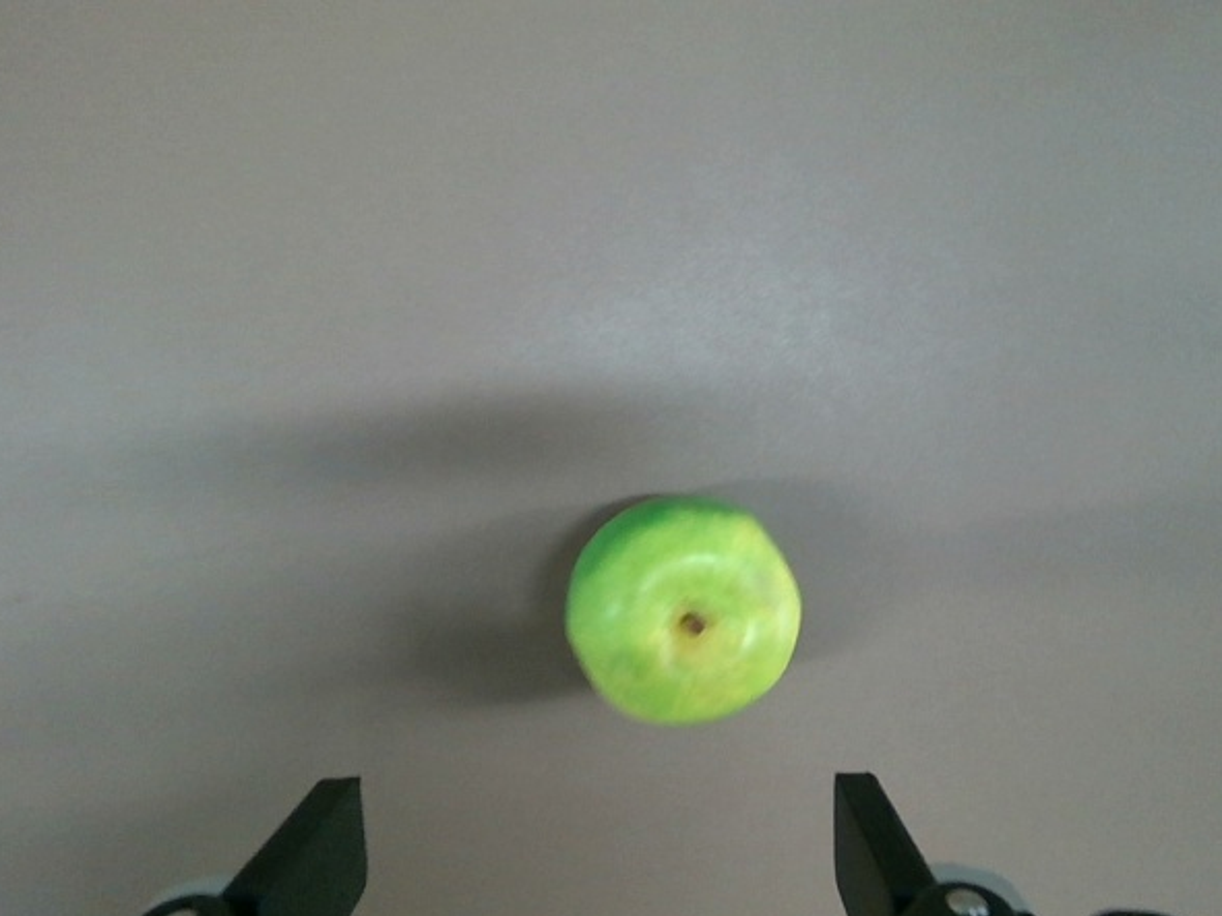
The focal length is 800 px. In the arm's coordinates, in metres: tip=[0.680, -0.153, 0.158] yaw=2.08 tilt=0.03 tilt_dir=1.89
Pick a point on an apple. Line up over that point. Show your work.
Apple: pixel (683, 608)
Where the gripper would land: (607, 641)
Error right in the image ~ 0.026 m
Error up in the image ~ 0.011 m
Image right, in the arm's axes = (cos(yaw), sin(yaw)) = (cos(2.08), sin(2.08)) = (-0.487, 0.873)
Image up, in the arm's axes = (-sin(yaw), cos(yaw)) = (-0.873, -0.487)
Move = error right * image right + error up * image up = 0.026 * (-0.487, 0.873) + 0.011 * (-0.873, -0.487) = (-0.022, 0.017) m
Target = tip + move = (0.680, -0.153) + (-0.022, 0.017) = (0.658, -0.136) m
Distance to move = sqrt((-0.022)**2 + 0.017**2) = 0.028 m
Lined up before the move (within 0.02 m)? 0.028 >= 0.02, so no
